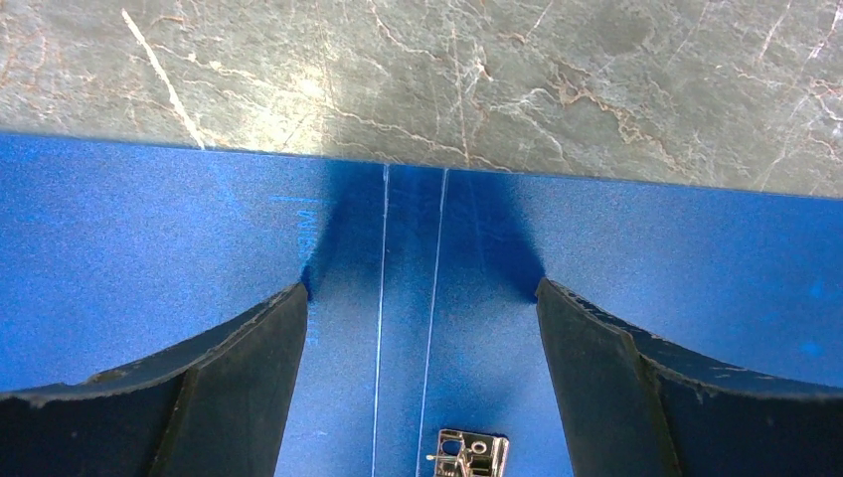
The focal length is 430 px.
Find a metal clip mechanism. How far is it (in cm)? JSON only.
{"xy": [472, 452], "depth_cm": 16.8}
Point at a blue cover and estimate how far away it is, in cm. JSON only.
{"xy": [156, 236], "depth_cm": 14.0}
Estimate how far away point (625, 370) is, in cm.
8.4
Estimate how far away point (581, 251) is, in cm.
13.9
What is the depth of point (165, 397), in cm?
6.7
